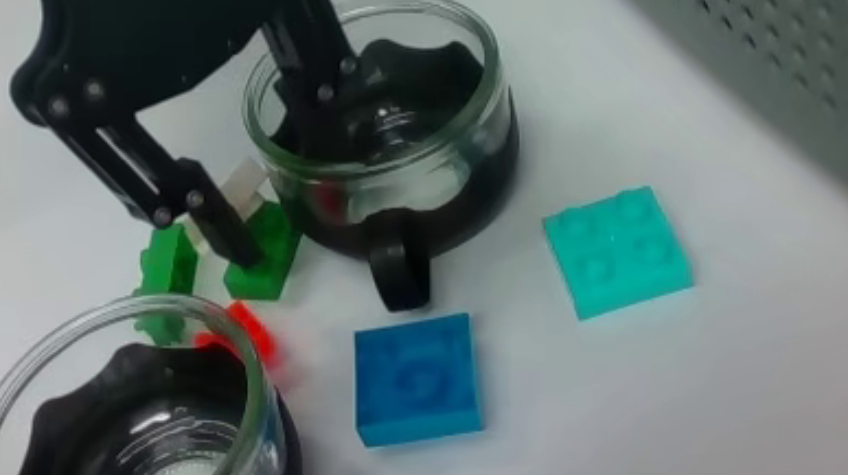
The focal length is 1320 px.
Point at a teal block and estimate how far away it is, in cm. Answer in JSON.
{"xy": [619, 255], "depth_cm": 36.1}
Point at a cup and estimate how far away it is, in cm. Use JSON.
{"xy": [132, 462], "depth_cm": 36.1}
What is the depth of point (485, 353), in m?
0.363
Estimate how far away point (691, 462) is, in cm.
32.2
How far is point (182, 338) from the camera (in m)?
0.357
